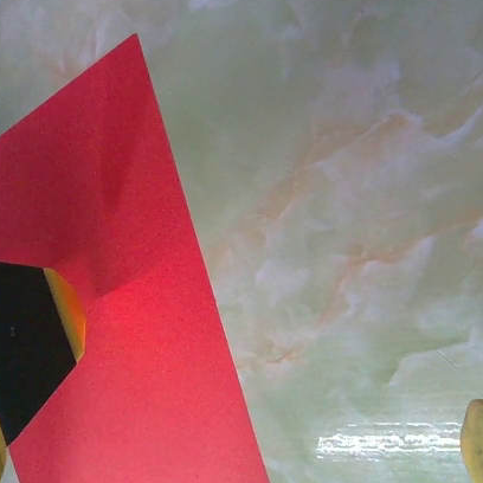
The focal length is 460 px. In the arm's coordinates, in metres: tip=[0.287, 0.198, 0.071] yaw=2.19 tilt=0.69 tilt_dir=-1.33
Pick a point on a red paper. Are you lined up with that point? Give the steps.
Red paper: pixel (143, 436)
Going straight down, the gripper lands at: (348, 336)
Offset right in the picture ≈ -0.093 m
Offset up in the picture ≈ -0.068 m
Picture right, in the arm's axes = (cos(yaw), sin(yaw)) = (cos(2.19), sin(2.19)) = (-0.580, 0.814)
Picture up, in the arm's axes = (-sin(yaw), cos(yaw)) = (-0.814, -0.580)
Move = offset right × picture right + offset up × picture up = -0.093 × (-0.580, 0.814) + (-0.068) × (-0.814, -0.580) = (0.109, -0.036) m
Goal = tip + move = (0.287, 0.198) + (0.109, -0.036) = (0.396, 0.162) m
Distance to move = √(0.109² + (-0.036)²) = 0.115 m
Lined up (within 0.02 m)? 0.115 ≥ 0.02, so no
